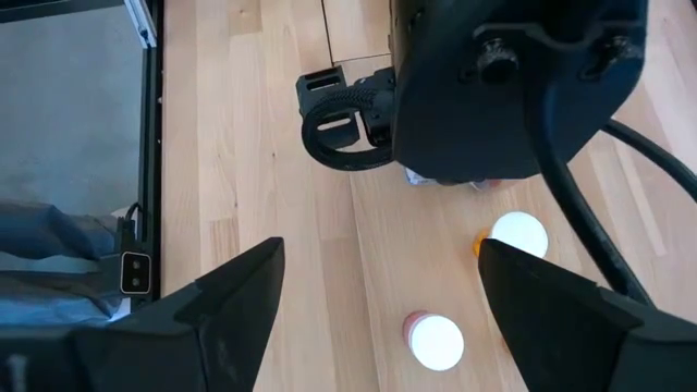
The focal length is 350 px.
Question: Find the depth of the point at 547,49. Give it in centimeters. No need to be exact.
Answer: That's 8 centimeters.

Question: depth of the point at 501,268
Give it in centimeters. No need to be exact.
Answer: I'd say 9 centimeters.

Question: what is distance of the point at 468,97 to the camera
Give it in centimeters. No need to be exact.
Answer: 10 centimeters, roughly.

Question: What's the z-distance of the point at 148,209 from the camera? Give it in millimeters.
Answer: Maybe 433 millimeters.

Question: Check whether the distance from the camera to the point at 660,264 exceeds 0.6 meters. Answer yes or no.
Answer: No

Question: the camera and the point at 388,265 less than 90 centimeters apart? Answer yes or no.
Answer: Yes

